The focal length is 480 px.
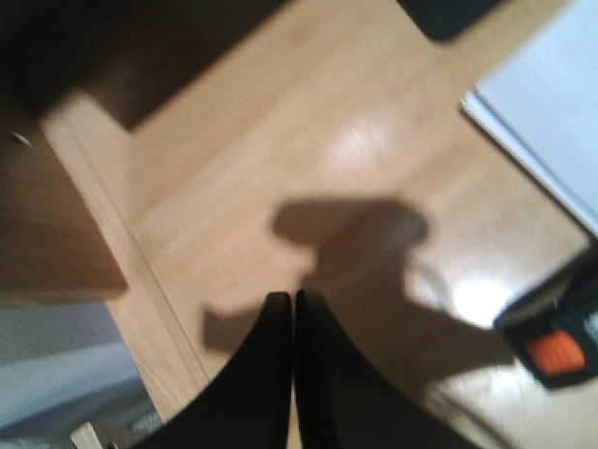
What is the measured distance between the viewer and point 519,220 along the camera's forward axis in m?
0.262

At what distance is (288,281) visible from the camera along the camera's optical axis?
29.8 cm

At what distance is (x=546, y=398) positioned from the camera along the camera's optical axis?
0.254 m

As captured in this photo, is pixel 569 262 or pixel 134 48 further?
pixel 134 48

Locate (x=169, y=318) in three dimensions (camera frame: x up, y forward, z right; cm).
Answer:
(-6.1, 31.6, -8.4)

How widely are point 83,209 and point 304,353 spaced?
0.946 feet

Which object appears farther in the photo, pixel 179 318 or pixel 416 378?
pixel 179 318

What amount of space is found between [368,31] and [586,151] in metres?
0.141

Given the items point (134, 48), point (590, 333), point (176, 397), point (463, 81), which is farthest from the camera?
point (134, 48)

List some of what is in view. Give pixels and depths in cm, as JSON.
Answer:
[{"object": "white rectangular paper", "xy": [555, 99], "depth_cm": 25.9}]

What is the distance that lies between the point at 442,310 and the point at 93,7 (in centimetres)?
32.9

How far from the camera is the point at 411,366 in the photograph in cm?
27.3

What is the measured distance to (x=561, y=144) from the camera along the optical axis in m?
0.254

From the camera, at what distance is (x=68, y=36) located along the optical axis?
36.4 centimetres

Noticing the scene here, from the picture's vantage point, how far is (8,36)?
0.378m

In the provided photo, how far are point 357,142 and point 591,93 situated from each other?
0.408 feet

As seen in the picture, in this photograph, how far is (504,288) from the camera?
261 millimetres

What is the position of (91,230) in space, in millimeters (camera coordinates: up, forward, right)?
(-4, 328, -141)
